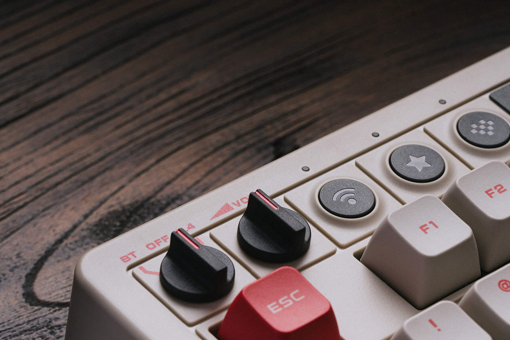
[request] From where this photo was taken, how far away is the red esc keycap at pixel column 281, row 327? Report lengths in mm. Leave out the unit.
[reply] 247
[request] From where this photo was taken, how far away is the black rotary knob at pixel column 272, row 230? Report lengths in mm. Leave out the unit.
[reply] 271
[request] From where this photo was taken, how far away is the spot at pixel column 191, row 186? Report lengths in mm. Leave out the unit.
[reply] 334
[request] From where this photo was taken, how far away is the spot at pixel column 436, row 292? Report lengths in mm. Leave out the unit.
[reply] 266
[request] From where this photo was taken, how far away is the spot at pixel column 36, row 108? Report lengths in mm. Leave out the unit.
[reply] 343
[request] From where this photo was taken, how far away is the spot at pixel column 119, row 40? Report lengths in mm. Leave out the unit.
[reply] 363
